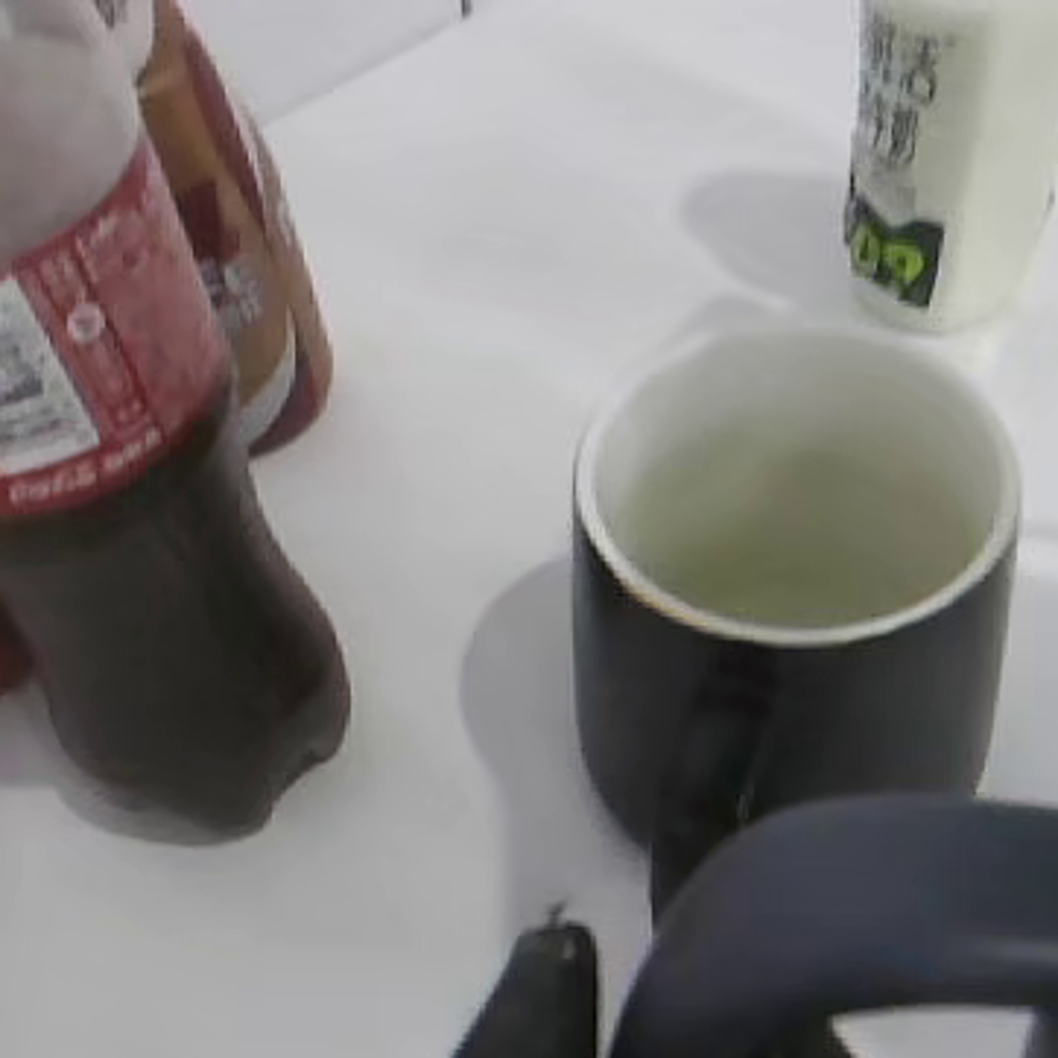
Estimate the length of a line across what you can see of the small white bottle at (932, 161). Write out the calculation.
True size ≈ 5.3 cm
Endpoints: (852, 156), (1056, 171)
Apparent size = sqrt((1056 - 852)^2 + (171 - 156)^2) = 205 px
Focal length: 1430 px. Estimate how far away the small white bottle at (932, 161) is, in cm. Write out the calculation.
Distance from the camera = focal length * true size / apparent size = 1430 * 5.3 / 205 = 37.0 cm
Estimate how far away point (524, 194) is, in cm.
46.0
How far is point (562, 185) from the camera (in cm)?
46.1
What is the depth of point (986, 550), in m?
0.253
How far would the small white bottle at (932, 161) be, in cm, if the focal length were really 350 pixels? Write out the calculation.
Distance from the camera = focal length * true size / apparent size = 350 * 5.3 / 205 = 9.0 cm
